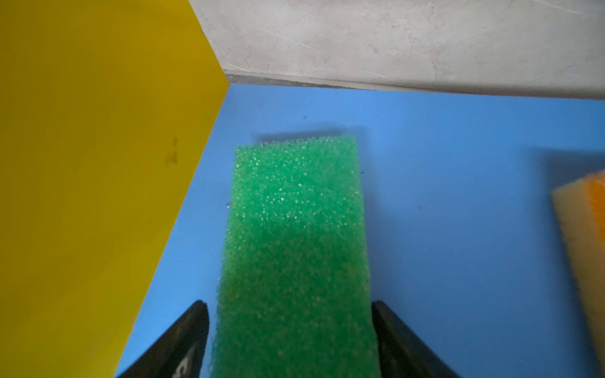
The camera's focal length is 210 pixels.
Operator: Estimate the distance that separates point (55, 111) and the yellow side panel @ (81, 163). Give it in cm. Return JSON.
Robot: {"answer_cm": 1.9}
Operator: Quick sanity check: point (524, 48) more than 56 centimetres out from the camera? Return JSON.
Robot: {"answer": false}
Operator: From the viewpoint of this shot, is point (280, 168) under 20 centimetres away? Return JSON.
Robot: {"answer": true}
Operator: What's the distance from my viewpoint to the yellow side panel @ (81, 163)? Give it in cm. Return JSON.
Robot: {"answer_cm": 8.3}
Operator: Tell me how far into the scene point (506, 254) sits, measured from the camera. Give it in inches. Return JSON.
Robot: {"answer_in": 3.8}
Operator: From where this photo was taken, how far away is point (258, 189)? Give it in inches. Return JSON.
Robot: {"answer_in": 4.3}
